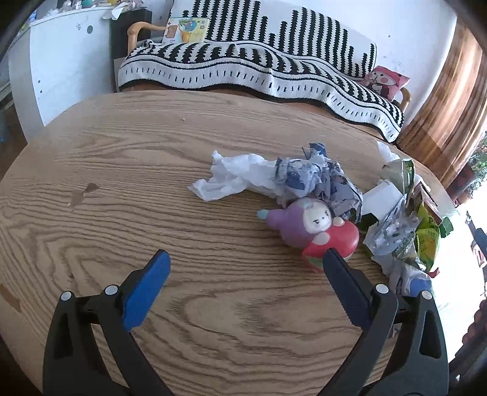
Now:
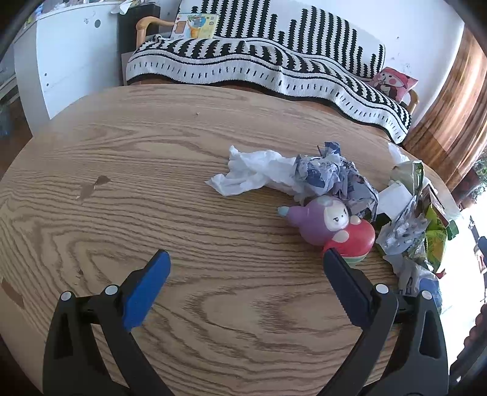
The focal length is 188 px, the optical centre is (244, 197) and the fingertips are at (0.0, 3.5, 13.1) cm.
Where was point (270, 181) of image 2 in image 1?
[250, 185]
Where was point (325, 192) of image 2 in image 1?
[307, 195]
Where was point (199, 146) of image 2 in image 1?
[184, 152]
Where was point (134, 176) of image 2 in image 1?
[121, 183]
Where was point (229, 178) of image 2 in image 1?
[210, 183]
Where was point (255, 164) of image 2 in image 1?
[236, 168]
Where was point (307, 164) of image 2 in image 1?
[286, 166]
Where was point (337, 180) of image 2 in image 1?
[319, 182]
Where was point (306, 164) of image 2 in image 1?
[285, 167]
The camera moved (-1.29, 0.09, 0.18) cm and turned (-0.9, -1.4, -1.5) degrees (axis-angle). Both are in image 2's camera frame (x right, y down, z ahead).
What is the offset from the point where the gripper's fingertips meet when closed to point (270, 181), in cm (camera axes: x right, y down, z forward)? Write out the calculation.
Same point in image 1: (250, 185)
Lens distortion: small
With the camera's turn undone = (250, 185) rotated by (0.9, 1.4, 1.5) degrees = (255, 182)
Parallax in x = 255 - 270 = -15 px
Pixels from centre = 255 - 244 = 11 px
Depth = (focal length * move right - pixels from centre * move ahead) / parallax = (188 * (-1.29) - 11 * 0.18) / (-15) = (-242.52 - 1.98) / (-15) = -244.5 / (-15) = 16.3 cm
Right of the camera = (x - centre x) * depth / focal length = (270 - 244) * 16.3 / 188 = 2.3 cm
Down from the camera = (y - centre y) * depth / focal length = (181 - 197) * 16.3 / 188 = -1.4 cm
From the fingertips = (right, down, depth) - fingertips = (2.3, -1.4, 16.3) - (0.0, 3.5, 13.1) = (2.3, -4.9, 3.2) cm
Between the fingers? no
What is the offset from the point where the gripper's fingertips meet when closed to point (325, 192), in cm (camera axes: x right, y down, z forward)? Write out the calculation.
Same point in image 1: (307, 195)
Lens distortion: too large to triangulate
Depth: about 15.0 cm
Right of the camera: about 7.0 cm
Down from the camera: about -0.4 cm
From the fingertips = (right, down, depth) - fingertips = (7.0, -0.4, 15.0) - (0.0, 3.5, 13.1) = (7.0, -3.9, 1.9) cm
Between the fingers? no
